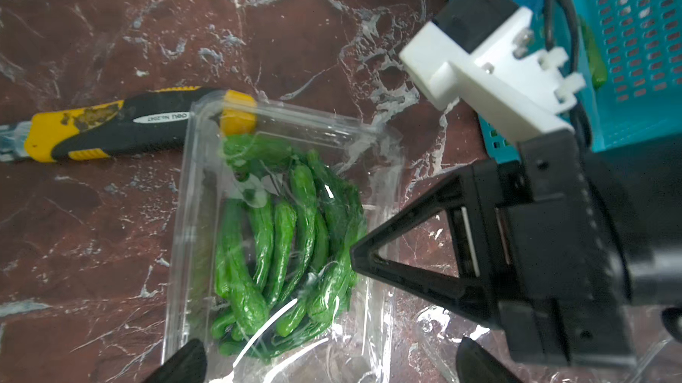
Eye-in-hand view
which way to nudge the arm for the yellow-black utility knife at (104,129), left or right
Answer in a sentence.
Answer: The side of the gripper that the yellow-black utility knife at (104,129) is on is the left.
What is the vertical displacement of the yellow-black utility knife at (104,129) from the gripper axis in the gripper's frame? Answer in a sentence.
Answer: The vertical component of the yellow-black utility knife at (104,129)'s offset from the gripper axis, in the wrist image, is 56 millimetres up.
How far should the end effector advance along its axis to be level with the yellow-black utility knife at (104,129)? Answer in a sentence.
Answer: Counting only the direction the gripper points, the yellow-black utility knife at (104,129) is ahead of the jaw tips by 97 millimetres.
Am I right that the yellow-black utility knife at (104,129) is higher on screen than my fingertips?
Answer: Yes.
